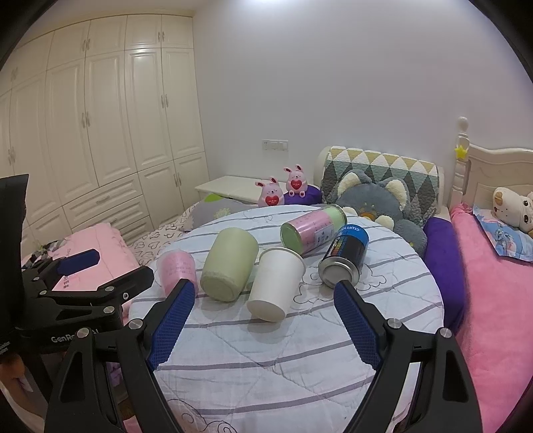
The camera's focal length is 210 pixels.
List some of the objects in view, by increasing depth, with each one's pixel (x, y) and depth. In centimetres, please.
white paper cup: [280, 270]; 26.6 cm
light green cylinder: [229, 264]; 28.3 cm
pink cup: [173, 266]; 28.9 cm
pink green can: [301, 234]; 34.8 cm
gray plush toy: [386, 203]; 78.6 cm
pink rabbit toy: [271, 194]; 84.2 cm
pink rabbit toy: [296, 183]; 100.8 cm
gray pillow: [214, 207]; 132.9 cm

